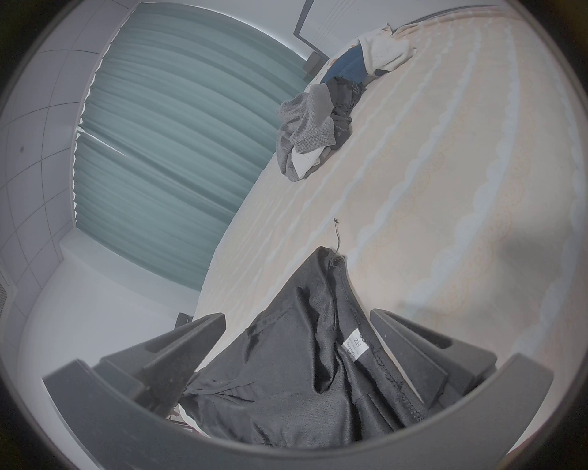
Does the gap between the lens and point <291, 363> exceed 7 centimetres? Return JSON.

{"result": true}

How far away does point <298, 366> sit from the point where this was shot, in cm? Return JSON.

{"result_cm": 12.3}

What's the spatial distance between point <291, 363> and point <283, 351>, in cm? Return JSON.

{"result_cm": 2.0}

